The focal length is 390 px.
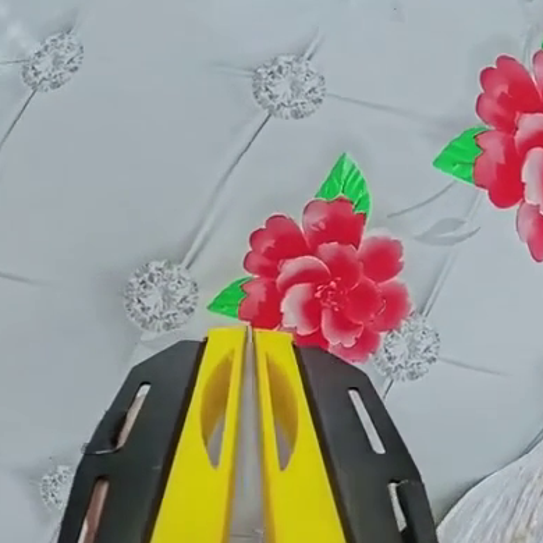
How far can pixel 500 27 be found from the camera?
0.198 m

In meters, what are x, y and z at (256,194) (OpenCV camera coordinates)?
(-0.007, -0.038, 0.190)

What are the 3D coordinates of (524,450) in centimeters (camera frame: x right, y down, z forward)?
(16.2, 10.6, 20.0)

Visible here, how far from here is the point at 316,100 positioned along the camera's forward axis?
0.628ft

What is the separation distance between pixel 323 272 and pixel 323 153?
59 millimetres

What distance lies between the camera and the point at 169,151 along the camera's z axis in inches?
7.36

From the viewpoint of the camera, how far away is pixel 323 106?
0.192m

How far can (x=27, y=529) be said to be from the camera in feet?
0.594

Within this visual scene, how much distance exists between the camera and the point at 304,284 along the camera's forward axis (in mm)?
192

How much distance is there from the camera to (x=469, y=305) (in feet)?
0.650

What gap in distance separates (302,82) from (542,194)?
0.497ft

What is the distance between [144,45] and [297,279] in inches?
5.79

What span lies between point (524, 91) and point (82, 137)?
25.2 centimetres

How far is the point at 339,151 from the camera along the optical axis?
7.58 inches

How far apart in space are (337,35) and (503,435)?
0.245m

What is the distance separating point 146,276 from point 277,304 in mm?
66

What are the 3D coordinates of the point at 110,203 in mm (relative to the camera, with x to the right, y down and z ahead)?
(-79, -35, 186)

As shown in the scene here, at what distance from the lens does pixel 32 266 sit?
0.603ft
